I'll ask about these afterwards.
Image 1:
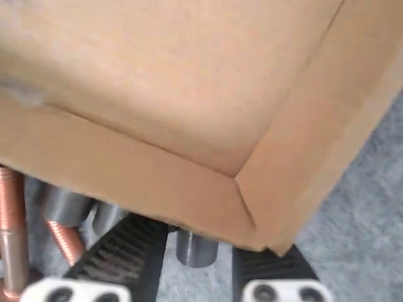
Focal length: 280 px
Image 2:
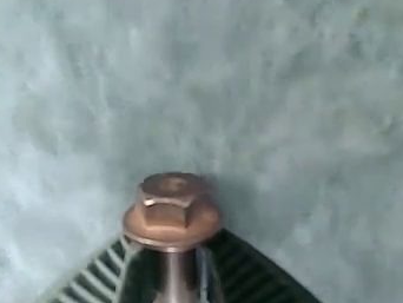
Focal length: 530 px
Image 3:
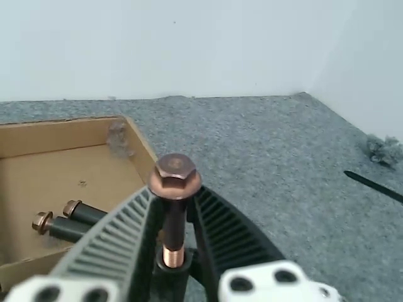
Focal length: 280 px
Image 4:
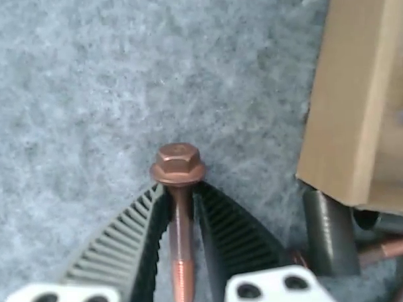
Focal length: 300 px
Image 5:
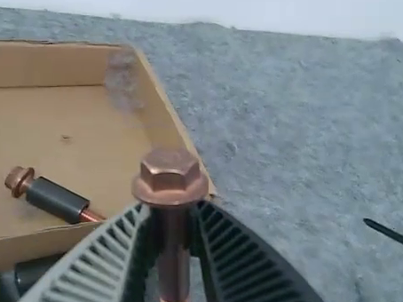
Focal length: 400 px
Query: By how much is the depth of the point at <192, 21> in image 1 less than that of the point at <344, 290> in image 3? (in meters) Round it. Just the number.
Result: 0.18
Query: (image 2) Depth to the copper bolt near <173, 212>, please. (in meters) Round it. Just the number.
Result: 0.10
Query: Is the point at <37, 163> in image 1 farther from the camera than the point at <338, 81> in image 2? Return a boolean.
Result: False
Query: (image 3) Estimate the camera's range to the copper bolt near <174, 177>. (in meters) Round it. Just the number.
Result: 0.10
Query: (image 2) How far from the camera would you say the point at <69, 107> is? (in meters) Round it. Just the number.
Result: 0.11
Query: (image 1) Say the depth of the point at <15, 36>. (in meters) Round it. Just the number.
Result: 0.09
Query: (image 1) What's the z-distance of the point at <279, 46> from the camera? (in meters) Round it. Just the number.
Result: 0.10
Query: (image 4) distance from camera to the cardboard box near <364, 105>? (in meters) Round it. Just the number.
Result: 0.09
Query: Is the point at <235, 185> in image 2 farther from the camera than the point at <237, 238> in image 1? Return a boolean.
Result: True
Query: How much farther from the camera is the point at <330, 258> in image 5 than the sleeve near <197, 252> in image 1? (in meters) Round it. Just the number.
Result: 0.21
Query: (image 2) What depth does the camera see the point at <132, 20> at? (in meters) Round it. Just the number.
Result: 0.11
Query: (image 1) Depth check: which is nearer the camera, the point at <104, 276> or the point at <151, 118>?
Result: point at <104, 276>
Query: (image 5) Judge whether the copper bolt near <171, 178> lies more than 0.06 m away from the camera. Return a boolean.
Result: True
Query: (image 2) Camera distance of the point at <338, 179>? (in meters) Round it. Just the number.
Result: 0.11
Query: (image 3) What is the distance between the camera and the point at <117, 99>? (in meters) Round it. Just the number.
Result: 0.46
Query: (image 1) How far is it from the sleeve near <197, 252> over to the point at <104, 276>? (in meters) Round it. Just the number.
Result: 0.04
